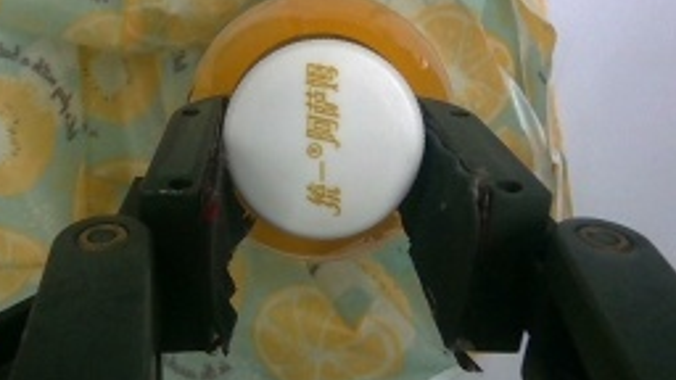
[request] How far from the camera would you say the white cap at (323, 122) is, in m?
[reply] Around 0.090 m
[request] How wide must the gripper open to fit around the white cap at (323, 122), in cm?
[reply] Around 3.2 cm
